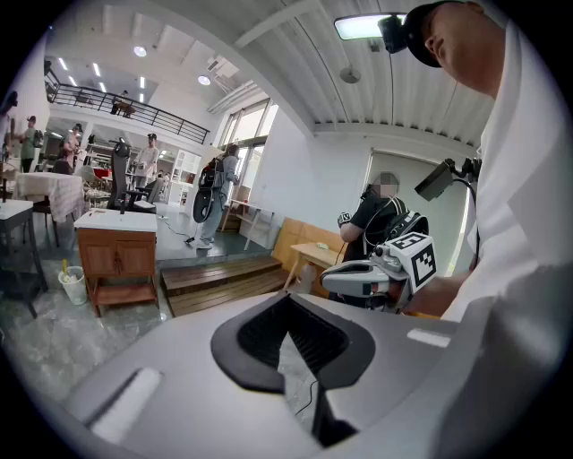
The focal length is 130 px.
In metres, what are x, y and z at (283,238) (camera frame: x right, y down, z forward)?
(-0.069, 0.201, 2.576)

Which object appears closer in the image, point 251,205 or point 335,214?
point 335,214

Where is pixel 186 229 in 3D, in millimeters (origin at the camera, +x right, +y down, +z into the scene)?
(-1937, 12, 2270)

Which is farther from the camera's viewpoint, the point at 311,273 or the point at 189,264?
the point at 311,273

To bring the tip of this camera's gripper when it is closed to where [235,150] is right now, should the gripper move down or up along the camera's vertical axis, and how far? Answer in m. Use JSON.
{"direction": "up", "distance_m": 1.193}

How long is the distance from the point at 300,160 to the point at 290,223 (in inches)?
50.75

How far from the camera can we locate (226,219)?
2.846 metres

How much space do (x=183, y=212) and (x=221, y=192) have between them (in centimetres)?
263.5

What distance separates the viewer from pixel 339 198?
2.119m

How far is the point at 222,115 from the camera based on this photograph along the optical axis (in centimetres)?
486.7

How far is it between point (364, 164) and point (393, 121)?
0.885 metres

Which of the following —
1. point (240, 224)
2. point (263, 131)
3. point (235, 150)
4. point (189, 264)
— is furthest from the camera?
point (263, 131)

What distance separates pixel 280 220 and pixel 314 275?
4.132 feet

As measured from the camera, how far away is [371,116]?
1.621 m

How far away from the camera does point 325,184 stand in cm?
226.4

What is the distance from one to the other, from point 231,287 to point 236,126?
590.1 centimetres

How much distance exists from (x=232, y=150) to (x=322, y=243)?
1992mm

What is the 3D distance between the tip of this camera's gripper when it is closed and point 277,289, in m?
1.823

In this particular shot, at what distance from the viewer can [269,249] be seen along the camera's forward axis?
2.645m

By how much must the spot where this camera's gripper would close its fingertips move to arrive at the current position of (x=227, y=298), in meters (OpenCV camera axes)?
(-0.646, 0.699, 1.191)

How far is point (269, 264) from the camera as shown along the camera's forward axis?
2252 mm

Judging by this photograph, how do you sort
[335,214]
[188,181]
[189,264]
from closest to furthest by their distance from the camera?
[189,264] → [335,214] → [188,181]

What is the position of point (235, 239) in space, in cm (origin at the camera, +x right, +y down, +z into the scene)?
(-104.3, 22.8, 261.3)

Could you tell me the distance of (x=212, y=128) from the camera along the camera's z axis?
5.179m

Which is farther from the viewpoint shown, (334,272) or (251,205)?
(251,205)

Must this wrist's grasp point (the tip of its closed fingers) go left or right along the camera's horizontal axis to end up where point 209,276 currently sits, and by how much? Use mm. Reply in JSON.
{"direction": "left", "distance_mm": 908}

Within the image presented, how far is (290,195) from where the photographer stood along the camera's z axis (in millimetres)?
2636
